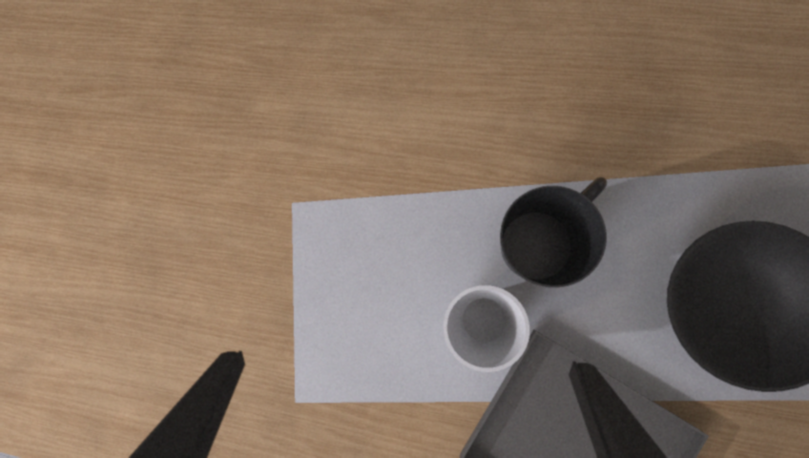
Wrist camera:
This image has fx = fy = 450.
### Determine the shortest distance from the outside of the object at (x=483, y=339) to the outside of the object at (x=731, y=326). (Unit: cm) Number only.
11.7

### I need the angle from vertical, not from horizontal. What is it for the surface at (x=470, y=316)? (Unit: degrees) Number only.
90

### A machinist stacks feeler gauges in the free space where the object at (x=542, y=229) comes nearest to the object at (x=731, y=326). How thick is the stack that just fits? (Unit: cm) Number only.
6.9

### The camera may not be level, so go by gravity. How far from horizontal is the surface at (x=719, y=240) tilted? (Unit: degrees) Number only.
57

